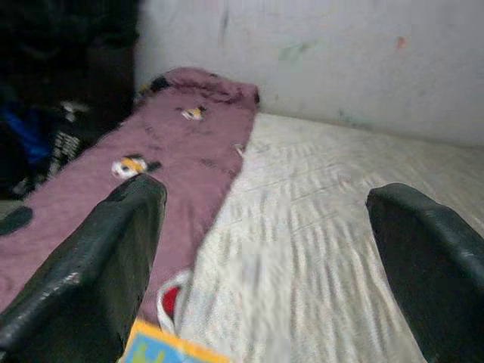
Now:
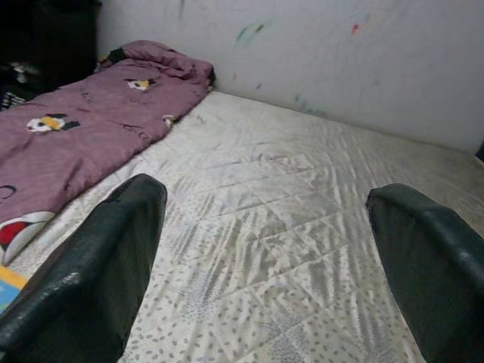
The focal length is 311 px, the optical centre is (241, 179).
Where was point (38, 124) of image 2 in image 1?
[122, 168]
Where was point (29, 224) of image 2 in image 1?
[181, 287]
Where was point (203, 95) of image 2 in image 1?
[253, 118]
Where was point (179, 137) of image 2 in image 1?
[255, 166]
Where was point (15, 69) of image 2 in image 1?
[65, 108]
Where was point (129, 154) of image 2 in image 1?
[223, 192]
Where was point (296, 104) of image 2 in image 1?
[340, 119]
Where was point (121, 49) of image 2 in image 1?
[163, 78]
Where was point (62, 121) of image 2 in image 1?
[143, 162]
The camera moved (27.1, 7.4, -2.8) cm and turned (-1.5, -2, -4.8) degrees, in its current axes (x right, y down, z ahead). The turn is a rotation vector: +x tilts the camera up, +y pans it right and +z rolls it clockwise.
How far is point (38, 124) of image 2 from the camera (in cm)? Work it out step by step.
Same point in image 1: (122, 168)
Lens distortion: small
With the camera's turn undone = (122, 168) rotated by (1.5, 2, 4.8) degrees = (136, 151)
Parallax in x = 136 - 38 = 98 px
Pixels from centre = 136 - 241 = -105 px
Depth = (focal length · move right - pixels from centre · move ahead) / parallax = (311 · 27.1 - (-105) · (-2.8)) / 98 = (8428.1 - 294) / 98 = 8134.1 / 98 = 83.0 cm
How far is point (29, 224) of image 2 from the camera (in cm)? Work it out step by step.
Same point in image 1: (181, 287)
Lens distortion: small
With the camera's turn undone = (181, 287) rotated by (1.5, 2, 4.8) degrees = (184, 272)
Parallax in x = 184 - 29 = 155 px
Pixels from centre = 184 - 241 = -57 px
Depth = (focal length · move right - pixels from centre · move ahead) / parallax = (311 · 27.1 - (-57) · (-2.8)) / 155 = (8428.1 - 159.6) / 155 = 8268.5 / 155 = 53.3 cm
